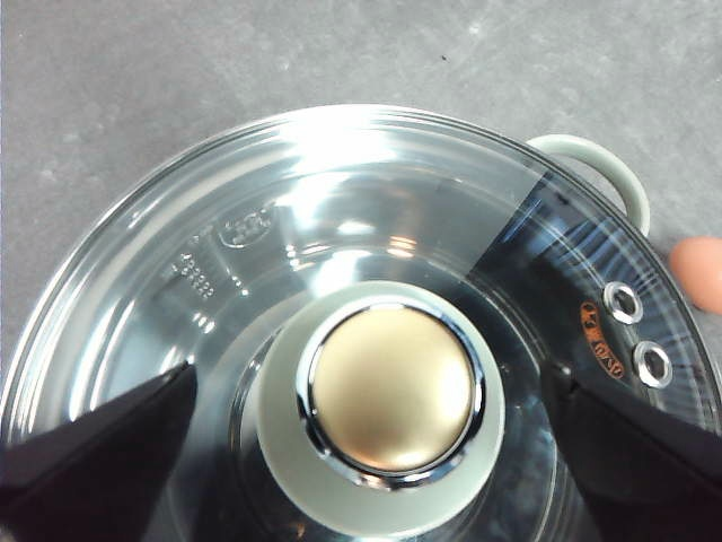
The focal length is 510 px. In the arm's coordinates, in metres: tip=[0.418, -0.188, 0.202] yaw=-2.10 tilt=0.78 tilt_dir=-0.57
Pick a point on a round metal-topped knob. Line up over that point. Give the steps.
Round metal-topped knob: pixel (392, 378)
Where the gripper would land: (369, 375)
Error right in the image ≈ 0.005 m
Error up in the image ≈ -0.003 m
Image right, in the arm's axes = (cos(yaw), sin(yaw)) = (cos(-2.10), sin(-2.10)) = (-0.505, -0.863)
Image up, in the arm's axes = (-sin(yaw), cos(yaw)) = (0.863, -0.505)
Move = error right × image right + error up × image up = 0.005 × (-0.505, -0.863) + (-0.003) × (0.863, -0.505) = (-0.005, -0.003) m
Goal = tip + move = (0.418, -0.188) + (-0.005, -0.003) = (0.413, -0.191) m
Distance to move = √((-0.005)² + (-0.003)²) = 0.006 m
Lined up before the move (within 0.02 m)? 0.006 < 0.02, so yes
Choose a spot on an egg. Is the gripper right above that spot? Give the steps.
Egg: pixel (695, 259)
Where the gripper would land: (369, 375)
Error right in the image ≈ 0.209 m
Error up in the image ≈ 0.108 m
Image right, in the arm's axes = (cos(yaw), sin(yaw)) = (cos(-2.10), sin(-2.10)) = (-0.505, -0.863)
Image up, in the arm's axes = (-sin(yaw), cos(yaw)) = (0.863, -0.505)
Move = error right × image right + error up × image up = 0.209 × (-0.505, -0.863) + 0.108 × (0.863, -0.505) = (-0.012, -0.235) m
Goal = tip + move = (0.418, -0.188) + (-0.012, -0.235) = (0.406, -0.423) m
Distance to move = √((-0.012)² + (-0.235)²) = 0.235 m
Lined up (within 0.02 m)? 0.235 ≥ 0.02, so no
